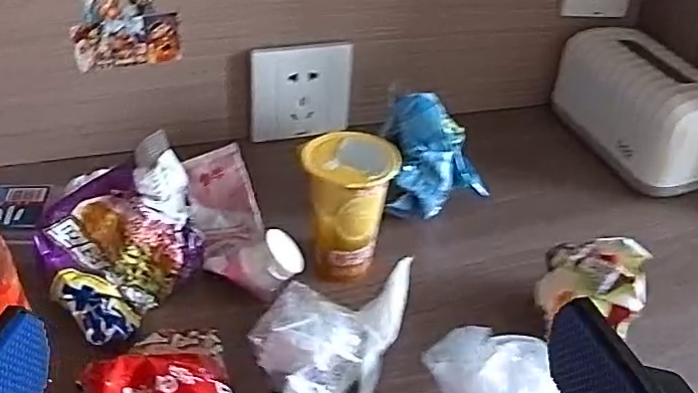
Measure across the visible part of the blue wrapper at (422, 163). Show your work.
True span ≈ 8.5 cm
Edges: (397, 96), (440, 208)
Apparent span = √((440 - 397)² + (208 - 96)²) = 120 px
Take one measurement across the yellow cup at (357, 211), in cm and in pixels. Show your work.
True span ≈ 9.0 cm
Edges: (346, 131), (365, 269)
Apparent span = √((365 - 346)² + (269 - 131)²) = 139 px
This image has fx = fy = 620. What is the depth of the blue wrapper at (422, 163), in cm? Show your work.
Depth = focal length × true span / apparent span = 620 × 8.5 / 120 = 43.9 cm
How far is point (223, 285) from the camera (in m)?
0.39
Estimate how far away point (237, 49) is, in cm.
49.1
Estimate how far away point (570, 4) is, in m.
0.54
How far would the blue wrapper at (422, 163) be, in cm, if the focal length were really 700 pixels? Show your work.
Depth = focal length × true span / apparent span = 700 × 8.5 / 120 = 49.6 cm
